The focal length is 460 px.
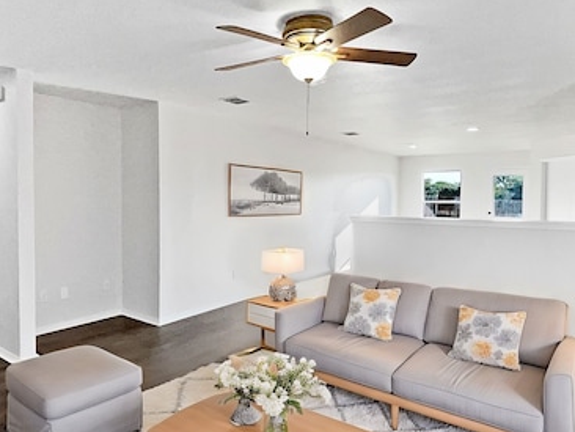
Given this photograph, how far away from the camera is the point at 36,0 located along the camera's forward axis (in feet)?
8.17

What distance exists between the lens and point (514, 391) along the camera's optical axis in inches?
101

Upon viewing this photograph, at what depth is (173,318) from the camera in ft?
17.0

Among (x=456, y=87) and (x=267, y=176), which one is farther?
(x=267, y=176)

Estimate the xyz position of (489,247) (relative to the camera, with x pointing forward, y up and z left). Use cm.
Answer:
(426, -30, -176)

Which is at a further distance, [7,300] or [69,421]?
[7,300]

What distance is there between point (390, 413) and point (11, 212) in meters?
3.36

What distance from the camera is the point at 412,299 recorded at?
3.47 m

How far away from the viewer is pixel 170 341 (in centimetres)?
447

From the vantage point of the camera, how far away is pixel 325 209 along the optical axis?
8187mm

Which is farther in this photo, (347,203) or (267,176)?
(347,203)

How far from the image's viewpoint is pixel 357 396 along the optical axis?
3.28 meters

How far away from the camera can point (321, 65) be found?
281cm

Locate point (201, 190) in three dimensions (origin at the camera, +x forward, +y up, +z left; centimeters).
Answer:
(559, 28, 105)

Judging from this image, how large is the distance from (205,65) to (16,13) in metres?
1.40

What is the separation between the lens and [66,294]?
16.1ft

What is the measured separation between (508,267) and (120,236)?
415 cm

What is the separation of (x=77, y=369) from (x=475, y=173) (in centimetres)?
956

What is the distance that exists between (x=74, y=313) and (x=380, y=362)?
3631 mm

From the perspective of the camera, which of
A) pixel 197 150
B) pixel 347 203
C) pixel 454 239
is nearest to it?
pixel 454 239

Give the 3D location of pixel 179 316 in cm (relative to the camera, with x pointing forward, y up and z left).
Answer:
(526, -119, 127)

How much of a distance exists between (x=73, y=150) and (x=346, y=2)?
11.7ft

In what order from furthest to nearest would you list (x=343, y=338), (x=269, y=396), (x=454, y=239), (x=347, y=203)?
(x=347, y=203) > (x=454, y=239) > (x=343, y=338) > (x=269, y=396)
